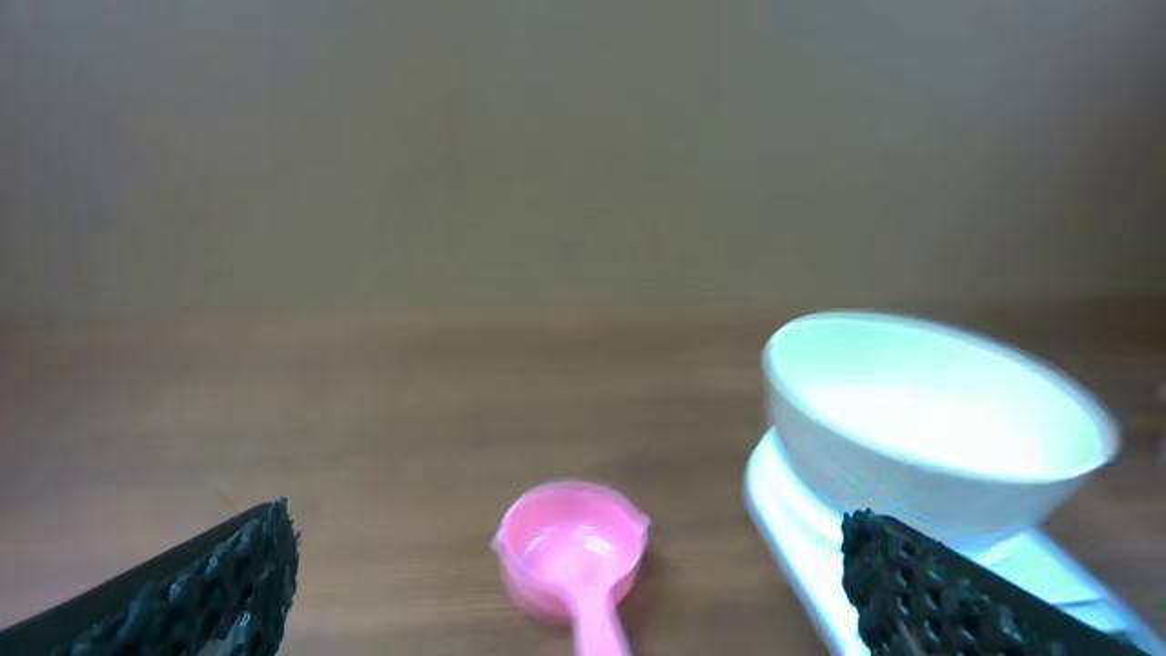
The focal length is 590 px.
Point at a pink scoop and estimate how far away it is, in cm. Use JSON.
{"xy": [572, 531], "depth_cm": 33.2}
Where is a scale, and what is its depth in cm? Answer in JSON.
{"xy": [798, 525], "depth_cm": 32.5}
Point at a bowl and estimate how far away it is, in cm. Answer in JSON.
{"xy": [940, 434], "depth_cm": 38.0}
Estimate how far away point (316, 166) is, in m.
0.537
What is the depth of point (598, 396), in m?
0.481
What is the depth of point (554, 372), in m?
0.510
